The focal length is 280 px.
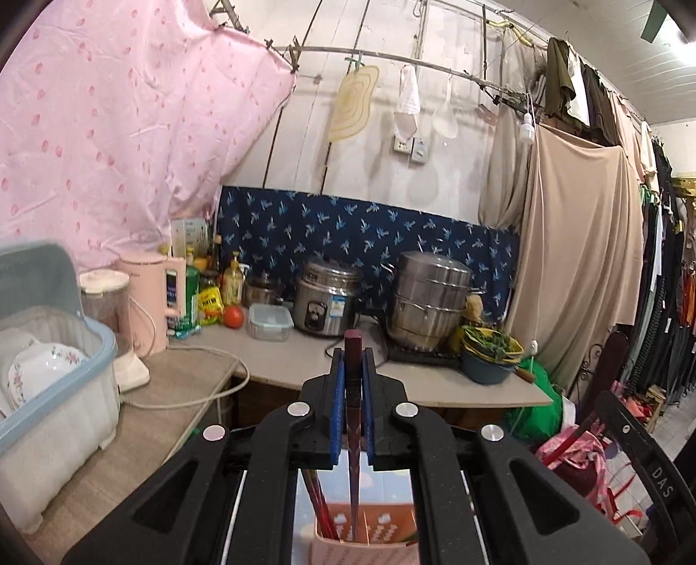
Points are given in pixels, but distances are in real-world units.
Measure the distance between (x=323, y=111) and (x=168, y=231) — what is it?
918mm

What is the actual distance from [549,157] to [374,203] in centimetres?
92.9

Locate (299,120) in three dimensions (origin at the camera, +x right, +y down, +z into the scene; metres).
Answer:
(-0.245, -0.802, 1.190)

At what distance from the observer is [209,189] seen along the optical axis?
1022 mm

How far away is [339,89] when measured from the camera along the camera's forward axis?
1048mm

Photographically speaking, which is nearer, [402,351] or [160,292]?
[160,292]

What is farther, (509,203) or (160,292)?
(509,203)

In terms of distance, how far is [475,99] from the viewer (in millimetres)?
1171

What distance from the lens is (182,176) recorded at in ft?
2.75

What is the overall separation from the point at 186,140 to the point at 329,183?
696mm

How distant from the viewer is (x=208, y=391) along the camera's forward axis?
51.9cm

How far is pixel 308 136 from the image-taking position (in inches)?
47.68

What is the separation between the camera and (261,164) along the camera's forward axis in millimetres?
1226

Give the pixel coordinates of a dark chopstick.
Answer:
(353,445)

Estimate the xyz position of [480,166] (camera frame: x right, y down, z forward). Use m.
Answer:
(0.705, -0.619, 1.260)

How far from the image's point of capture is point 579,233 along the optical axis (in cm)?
100.2

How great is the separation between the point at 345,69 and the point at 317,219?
0.84 meters

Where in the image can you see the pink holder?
(365, 551)

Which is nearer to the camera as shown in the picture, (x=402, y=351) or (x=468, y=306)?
(x=402, y=351)
